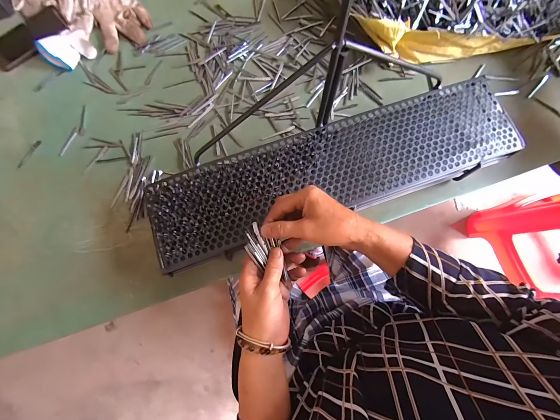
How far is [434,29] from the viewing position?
1.601 ft

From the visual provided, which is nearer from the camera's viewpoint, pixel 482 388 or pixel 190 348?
pixel 482 388

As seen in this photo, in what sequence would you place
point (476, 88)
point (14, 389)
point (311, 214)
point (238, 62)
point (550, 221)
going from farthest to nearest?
point (14, 389) > point (550, 221) > point (238, 62) > point (476, 88) > point (311, 214)

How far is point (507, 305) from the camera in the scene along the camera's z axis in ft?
0.946

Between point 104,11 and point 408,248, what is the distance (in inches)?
29.87

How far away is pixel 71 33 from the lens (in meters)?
0.537

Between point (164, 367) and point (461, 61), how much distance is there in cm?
128.5

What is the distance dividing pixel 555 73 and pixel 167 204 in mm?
799

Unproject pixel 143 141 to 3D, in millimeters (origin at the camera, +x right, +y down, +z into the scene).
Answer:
(-262, -132, 509)

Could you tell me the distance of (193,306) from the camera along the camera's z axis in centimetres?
105.1

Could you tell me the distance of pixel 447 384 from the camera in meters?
0.220

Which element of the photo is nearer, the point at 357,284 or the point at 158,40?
the point at 357,284

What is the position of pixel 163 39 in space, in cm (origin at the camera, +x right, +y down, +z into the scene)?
(-24.9, -36.6, 56.7)

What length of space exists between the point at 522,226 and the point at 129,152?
3.795 ft

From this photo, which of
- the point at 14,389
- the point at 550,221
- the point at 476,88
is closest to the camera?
the point at 476,88

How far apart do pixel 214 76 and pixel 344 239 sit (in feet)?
1.446

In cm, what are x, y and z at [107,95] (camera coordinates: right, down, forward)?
(-34.7, -23.1, 53.2)

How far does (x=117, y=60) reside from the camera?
557mm

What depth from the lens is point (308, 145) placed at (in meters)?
0.419

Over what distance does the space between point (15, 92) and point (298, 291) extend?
70.5cm

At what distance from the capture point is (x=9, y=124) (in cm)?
51.5

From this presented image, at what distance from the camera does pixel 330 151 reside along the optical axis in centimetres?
42.5

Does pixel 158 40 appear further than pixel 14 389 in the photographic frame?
No
